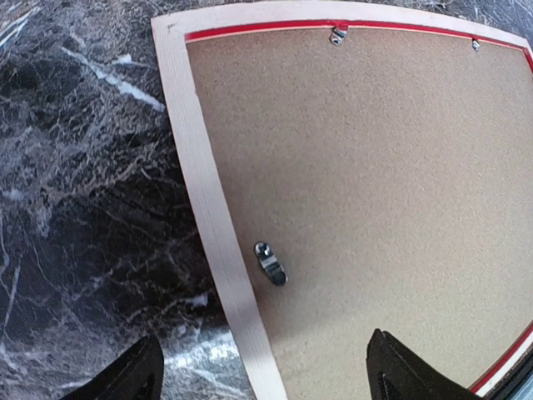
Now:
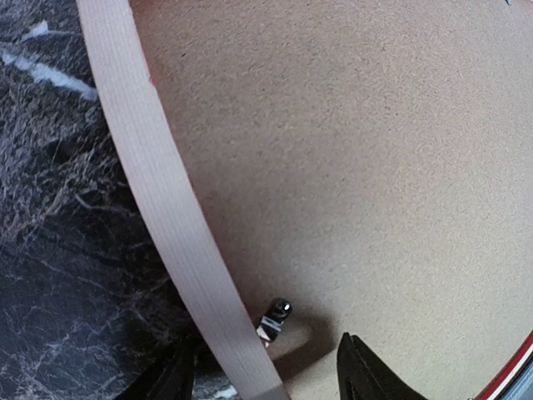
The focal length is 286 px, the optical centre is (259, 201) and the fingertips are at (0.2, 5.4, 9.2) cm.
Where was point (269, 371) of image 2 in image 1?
[255, 314]
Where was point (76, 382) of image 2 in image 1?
[106, 314]
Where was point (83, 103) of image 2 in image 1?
[154, 112]
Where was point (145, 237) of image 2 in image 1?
[184, 202]
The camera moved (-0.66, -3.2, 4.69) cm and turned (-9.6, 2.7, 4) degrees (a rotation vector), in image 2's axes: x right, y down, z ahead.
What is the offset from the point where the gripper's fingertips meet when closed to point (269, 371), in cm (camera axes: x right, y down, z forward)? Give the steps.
In image 1: (255, 314)
Lens distortion: too large to triangulate
Estimated depth ~ 8.7 cm
Right of the camera ~ 0.4 cm
Down from the camera ~ 5.9 cm
From the fingertips = (right, down, depth) - fingertips = (0.4, 5.9, 8.7) - (0.2, 5.4, 9.2) = (0.2, 0.5, -0.5) cm
Between the fingers? yes
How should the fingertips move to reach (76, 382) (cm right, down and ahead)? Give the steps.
In image 1: (106, 314)
Lens distortion: too large to triangulate
Estimated depth ~ 8.5 cm
Right of the camera ~ -7.6 cm
Down from the camera ~ 7.5 cm
From the fingertips = (right, down, depth) - fingertips = (-7.6, 7.5, 8.5) - (0.2, 5.4, 9.2) = (-7.8, 2.1, -0.7) cm
Between the fingers? no
